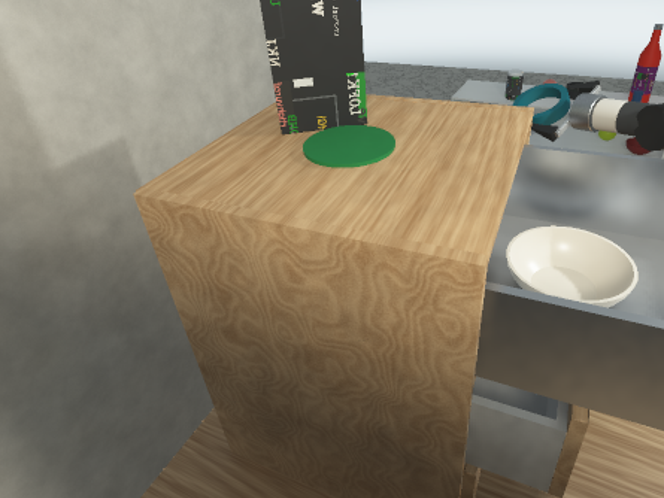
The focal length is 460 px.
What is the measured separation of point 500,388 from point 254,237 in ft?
1.070

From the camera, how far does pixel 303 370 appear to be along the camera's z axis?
0.447 m

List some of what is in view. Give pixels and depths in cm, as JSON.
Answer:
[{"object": "bowl", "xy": [572, 266], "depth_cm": 45.3}, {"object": "box", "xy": [312, 27], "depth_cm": 42.0}, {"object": "coaster", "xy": [349, 146], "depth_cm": 43.4}]

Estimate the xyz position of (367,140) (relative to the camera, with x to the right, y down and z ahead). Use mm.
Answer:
(35, -106, 441)

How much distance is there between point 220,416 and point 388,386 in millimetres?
280

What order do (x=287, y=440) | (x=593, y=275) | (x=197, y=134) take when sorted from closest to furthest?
(x=593, y=275)
(x=287, y=440)
(x=197, y=134)

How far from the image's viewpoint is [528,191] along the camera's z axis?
0.514 metres

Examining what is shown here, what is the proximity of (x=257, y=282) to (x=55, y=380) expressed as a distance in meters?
0.552

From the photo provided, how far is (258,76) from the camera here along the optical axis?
39.67 inches

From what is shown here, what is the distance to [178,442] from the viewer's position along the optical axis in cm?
107.4

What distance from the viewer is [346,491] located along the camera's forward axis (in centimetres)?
55.8

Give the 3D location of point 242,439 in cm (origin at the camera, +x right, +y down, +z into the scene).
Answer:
(-11.1, 23.5, 60.3)

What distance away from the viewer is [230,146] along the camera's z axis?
46.8cm

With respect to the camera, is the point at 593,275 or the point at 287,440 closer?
the point at 593,275

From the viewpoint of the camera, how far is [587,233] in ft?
1.460

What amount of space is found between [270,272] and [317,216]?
2.64 inches

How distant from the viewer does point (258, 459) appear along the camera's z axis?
619 millimetres

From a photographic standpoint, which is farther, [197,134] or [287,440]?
[197,134]
